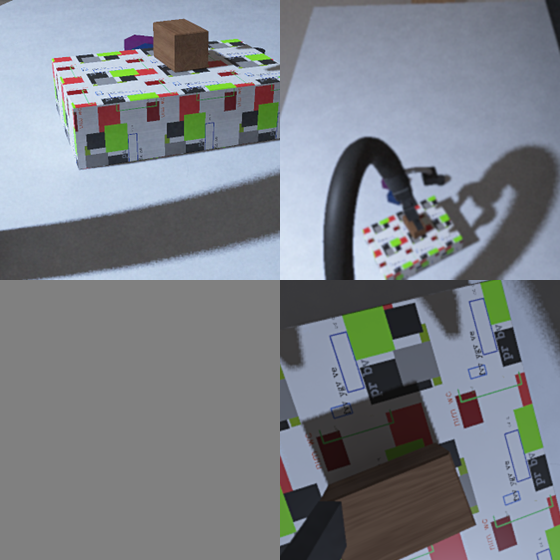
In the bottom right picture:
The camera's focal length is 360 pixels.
Q1. In this photo, does the box at <386, 410> lie less than 100 millimeters from the point the shot was taken from?
A1. no

Q2. How far is the block at <400, 508> from where the picture was taken?
A2. approx. 157 millimeters

Q3. the camera and the surface at <427, 360> less than 460 millimeters apart?
A3. yes

